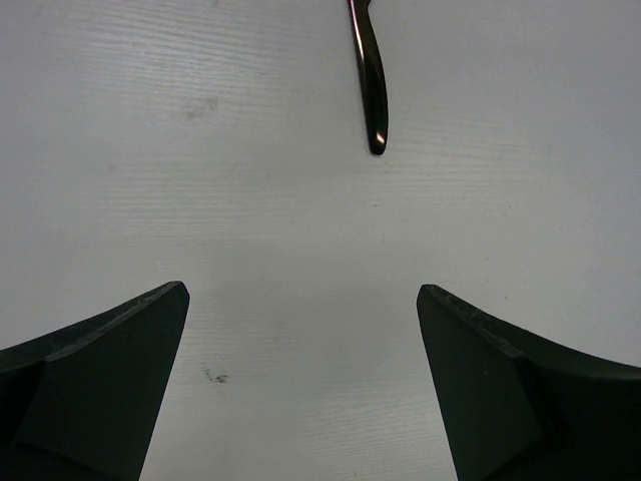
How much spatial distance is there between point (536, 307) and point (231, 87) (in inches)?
11.42

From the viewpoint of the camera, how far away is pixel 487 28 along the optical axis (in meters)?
0.270

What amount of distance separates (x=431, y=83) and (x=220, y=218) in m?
0.173

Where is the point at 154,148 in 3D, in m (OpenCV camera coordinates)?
(-0.103, -0.062, 0.247)

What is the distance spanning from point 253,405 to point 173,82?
0.231 metres

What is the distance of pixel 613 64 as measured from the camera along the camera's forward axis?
0.960ft

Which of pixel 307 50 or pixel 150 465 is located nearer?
pixel 307 50

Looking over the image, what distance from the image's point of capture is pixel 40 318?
255mm

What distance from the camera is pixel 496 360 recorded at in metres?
0.086

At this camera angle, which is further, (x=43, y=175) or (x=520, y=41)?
(x=520, y=41)

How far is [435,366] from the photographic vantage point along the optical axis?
0.130 meters

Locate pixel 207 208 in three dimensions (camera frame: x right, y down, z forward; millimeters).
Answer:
(-72, -25, 260)

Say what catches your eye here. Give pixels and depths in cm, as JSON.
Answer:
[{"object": "small dark stain", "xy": [214, 377], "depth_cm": 28.4}]

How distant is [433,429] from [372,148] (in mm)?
236

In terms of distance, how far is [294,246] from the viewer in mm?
276

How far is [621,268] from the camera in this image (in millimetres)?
330

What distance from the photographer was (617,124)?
0.303 m

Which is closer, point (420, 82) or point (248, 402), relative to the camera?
point (420, 82)
